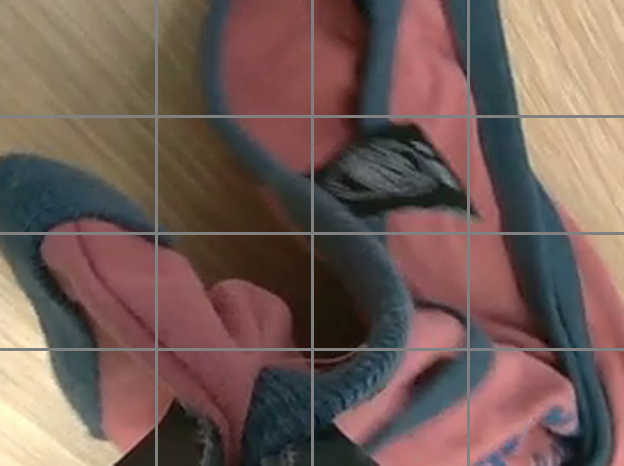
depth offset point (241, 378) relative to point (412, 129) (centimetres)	-17
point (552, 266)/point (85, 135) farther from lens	point (552, 266)
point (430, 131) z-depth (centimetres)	30
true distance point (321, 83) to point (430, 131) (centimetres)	5
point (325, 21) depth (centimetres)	27
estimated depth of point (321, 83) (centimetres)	28
